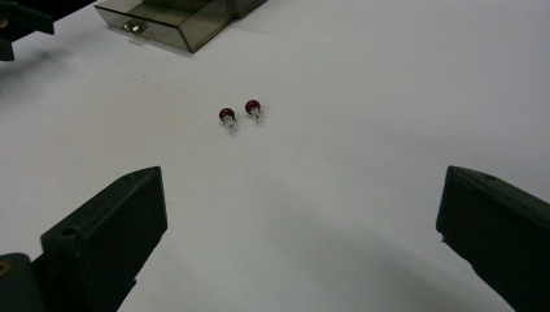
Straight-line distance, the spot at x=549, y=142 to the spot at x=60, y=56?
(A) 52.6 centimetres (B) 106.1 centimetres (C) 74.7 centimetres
(A)
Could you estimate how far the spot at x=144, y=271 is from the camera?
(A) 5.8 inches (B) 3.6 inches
(A)
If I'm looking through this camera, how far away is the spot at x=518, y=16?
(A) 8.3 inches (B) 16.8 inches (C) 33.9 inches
(A)
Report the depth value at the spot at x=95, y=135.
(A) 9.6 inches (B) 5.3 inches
(A)
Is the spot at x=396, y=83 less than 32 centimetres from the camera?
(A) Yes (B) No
(A)
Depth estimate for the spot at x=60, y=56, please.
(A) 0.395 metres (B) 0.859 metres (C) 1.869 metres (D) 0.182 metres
(A)
